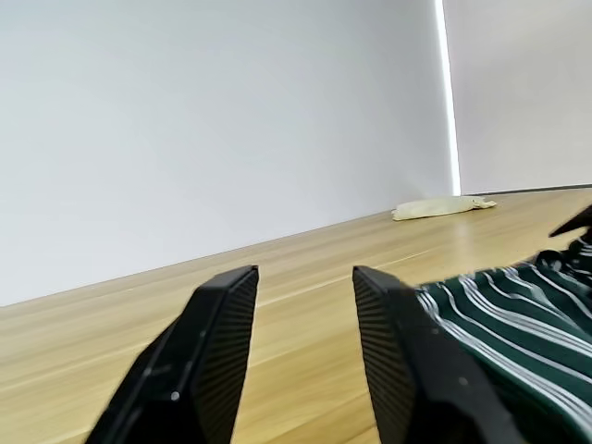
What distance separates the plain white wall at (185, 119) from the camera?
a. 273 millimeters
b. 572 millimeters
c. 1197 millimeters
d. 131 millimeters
b. 572 millimeters

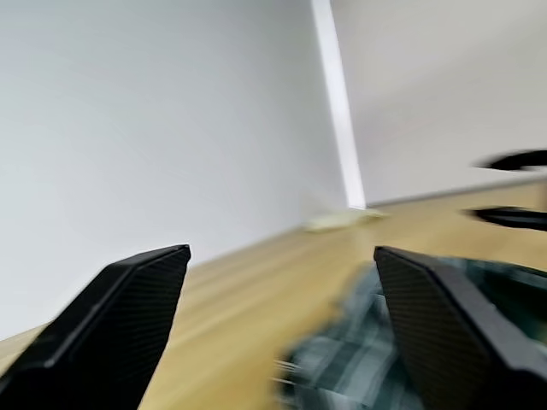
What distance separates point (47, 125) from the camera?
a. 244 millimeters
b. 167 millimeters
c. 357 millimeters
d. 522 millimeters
d. 522 millimeters

